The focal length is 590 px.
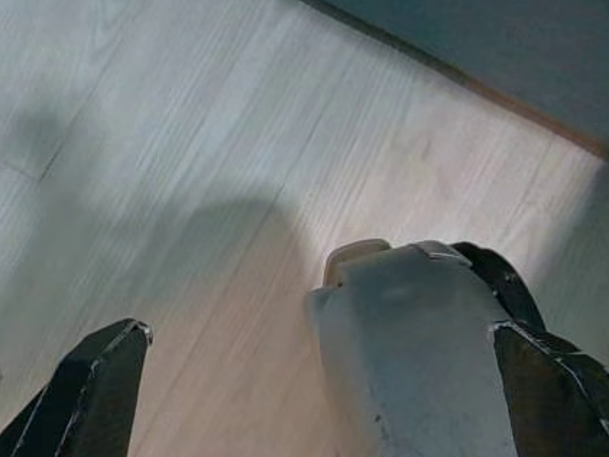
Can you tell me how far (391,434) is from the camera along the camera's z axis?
12.3 centimetres

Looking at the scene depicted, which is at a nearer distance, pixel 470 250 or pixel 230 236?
pixel 470 250

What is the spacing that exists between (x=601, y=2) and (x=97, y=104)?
384 millimetres

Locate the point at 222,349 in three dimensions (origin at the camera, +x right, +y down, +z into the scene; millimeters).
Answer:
(-69, 101, 483)

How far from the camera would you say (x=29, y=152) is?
0.499m

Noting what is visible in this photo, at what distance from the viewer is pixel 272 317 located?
0.489 metres

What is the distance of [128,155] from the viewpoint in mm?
502

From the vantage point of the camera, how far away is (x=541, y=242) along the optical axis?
0.515 meters

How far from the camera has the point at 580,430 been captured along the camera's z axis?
3.15 inches

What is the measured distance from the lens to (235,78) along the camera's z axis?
516mm

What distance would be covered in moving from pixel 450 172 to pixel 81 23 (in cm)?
34.8

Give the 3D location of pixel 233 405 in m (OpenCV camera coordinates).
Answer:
(-0.058, 0.146, 0.477)

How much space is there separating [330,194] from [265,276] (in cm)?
9.0

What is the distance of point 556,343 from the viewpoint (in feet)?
0.309

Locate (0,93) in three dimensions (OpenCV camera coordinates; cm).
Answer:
(-26.5, -11.8, 50.4)

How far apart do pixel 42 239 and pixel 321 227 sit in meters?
0.237

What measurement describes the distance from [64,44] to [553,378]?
0.524 m

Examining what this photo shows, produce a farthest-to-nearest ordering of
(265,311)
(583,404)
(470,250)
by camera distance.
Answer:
(265,311)
(470,250)
(583,404)

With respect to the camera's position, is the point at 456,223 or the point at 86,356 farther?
the point at 456,223

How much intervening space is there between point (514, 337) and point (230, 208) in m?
0.411

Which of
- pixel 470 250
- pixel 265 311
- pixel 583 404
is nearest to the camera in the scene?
pixel 583 404

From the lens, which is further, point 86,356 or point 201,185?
point 201,185

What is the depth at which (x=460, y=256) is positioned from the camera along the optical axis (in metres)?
0.191
